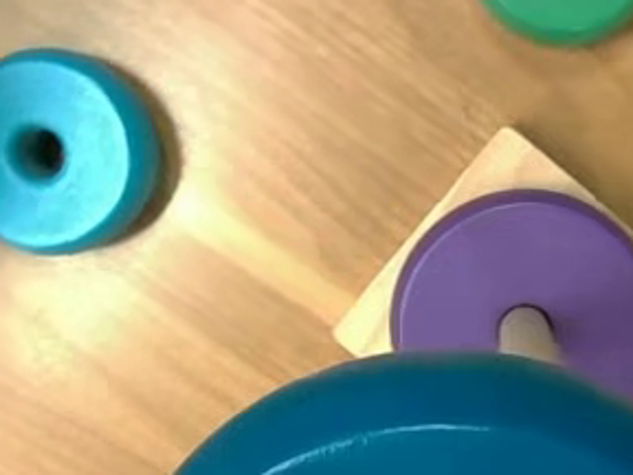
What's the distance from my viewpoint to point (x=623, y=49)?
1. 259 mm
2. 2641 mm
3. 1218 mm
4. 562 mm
1. 259 mm
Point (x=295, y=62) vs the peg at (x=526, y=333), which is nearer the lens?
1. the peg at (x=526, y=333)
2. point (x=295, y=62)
1. the peg at (x=526, y=333)
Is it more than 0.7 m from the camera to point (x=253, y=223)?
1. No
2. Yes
1. No
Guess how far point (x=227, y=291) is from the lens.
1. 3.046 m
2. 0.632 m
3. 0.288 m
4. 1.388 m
3. 0.288 m
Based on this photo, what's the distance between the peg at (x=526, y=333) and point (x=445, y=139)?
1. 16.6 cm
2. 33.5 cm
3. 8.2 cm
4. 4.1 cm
3. 8.2 cm
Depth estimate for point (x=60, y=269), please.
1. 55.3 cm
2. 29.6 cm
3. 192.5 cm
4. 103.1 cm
2. 29.6 cm
